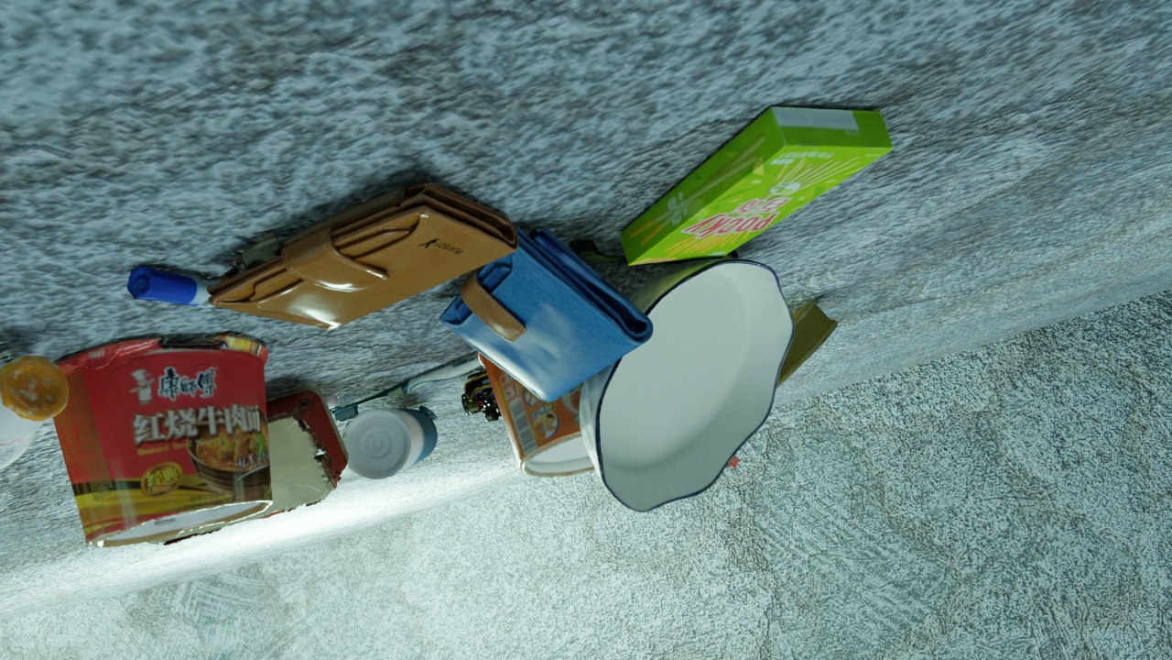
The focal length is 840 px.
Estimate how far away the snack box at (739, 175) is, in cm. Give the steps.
Opposite edges: (629, 264), (871, 111)
Real span across the line of sight ≈ 17.3 cm
Apparent span = √((871 − 629)² + (264 − 111)²) = 286 px
Depth = focal length × real span / apparent span = 840 × 17.3 / 286 = 50.8 cm
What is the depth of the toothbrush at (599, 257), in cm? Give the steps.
Opposite edges: (568, 246), (735, 257)
Real span across the line of sight ≈ 12.0 cm
Apparent span = √((735 − 568)² + (257 − 246)²) = 167 px
Depth = focal length × real span / apparent span = 840 × 12.0 / 167 = 60.4 cm
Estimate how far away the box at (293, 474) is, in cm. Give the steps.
Opposite edges: (308, 388), (176, 542)
Real span across the line of sight ≈ 16.8 cm
Apparent span = √((308 − 176)² + (542 − 388)²) = 203 px
Depth = focal length × real span / apparent span = 840 × 16.8 / 203 = 69.5 cm
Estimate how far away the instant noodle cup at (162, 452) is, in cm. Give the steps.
Opposite edges: (58, 440), (268, 440)
Real span across the line of sight ≈ 13.7 cm
Apparent span = 268 − 58 = 210 px
Depth = focal length × real span / apparent span = 840 × 13.7 / 210 = 54.8 cm
